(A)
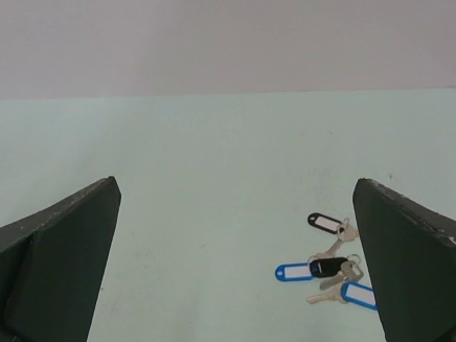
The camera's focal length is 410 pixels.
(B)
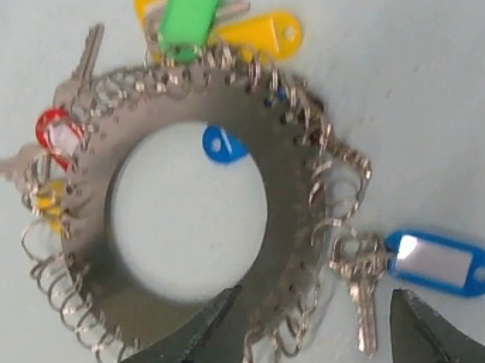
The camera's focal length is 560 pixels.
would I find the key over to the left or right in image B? Left
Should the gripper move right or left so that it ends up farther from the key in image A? Left
